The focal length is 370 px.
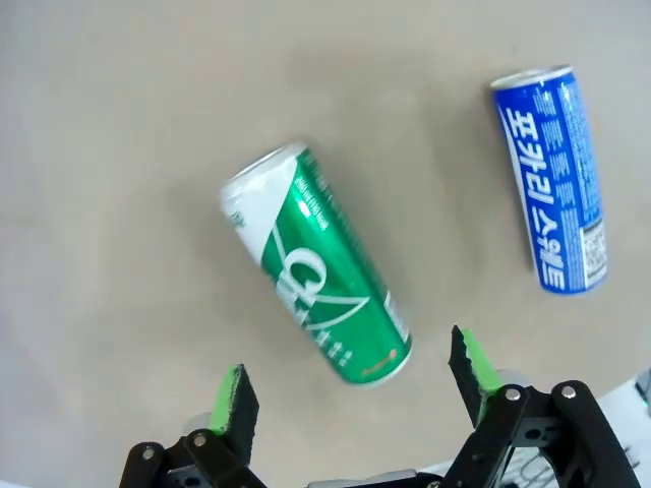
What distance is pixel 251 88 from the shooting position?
0.628ft

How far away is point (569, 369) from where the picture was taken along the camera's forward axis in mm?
276

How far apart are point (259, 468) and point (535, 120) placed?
13.56 inches

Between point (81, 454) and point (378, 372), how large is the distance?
1.144 feet

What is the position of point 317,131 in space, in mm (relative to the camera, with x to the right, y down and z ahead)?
(-5, -67, 202)

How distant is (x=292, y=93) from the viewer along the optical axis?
19.4 centimetres

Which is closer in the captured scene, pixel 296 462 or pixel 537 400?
pixel 537 400

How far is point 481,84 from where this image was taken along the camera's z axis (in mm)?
194

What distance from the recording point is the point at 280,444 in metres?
0.284

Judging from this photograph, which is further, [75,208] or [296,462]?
[296,462]

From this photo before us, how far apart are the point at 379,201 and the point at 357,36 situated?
9.9 cm

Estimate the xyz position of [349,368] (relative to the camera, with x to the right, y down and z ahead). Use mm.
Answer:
(13, 66, 198)

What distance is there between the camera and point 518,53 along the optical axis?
18.7cm

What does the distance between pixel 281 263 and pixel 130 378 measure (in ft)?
0.611

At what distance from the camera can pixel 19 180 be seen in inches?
7.78

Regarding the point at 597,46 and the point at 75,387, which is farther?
the point at 75,387

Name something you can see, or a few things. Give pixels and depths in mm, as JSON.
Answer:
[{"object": "blue-and-white can", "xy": [551, 178], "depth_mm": 170}, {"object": "green can", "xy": [314, 264], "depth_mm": 173}]

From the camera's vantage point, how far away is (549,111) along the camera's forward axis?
154 millimetres
